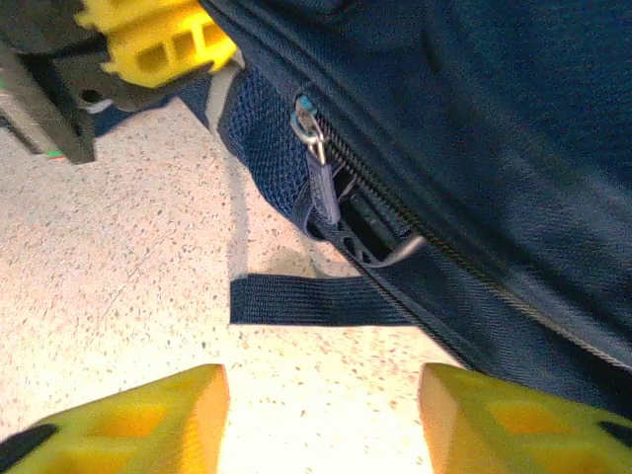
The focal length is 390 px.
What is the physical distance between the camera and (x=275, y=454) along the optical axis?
19.8cm

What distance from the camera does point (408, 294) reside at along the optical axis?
133mm

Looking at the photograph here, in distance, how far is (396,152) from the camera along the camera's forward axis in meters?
0.094

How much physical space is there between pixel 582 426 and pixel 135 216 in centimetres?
27.7

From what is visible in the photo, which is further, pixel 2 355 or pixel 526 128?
pixel 2 355

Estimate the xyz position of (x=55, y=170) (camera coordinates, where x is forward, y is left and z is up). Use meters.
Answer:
(0.327, 0.223, 0.060)

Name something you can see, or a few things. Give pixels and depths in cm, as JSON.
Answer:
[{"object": "student bag", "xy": [474, 128], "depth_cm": 8.5}, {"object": "loose strap", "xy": [317, 299], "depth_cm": 20.2}]

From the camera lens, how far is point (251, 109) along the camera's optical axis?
154mm

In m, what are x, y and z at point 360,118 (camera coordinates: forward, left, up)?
(0.097, -0.011, 0.031)

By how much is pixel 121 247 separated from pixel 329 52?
23.0 centimetres

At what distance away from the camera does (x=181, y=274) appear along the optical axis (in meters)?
0.246

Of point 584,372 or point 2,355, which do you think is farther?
point 2,355

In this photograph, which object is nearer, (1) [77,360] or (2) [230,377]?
(2) [230,377]

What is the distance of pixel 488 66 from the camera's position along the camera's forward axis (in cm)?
8.2

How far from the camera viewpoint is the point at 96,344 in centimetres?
26.8

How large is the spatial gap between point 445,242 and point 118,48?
107 millimetres

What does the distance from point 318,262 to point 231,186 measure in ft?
0.257

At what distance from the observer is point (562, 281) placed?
7.9cm
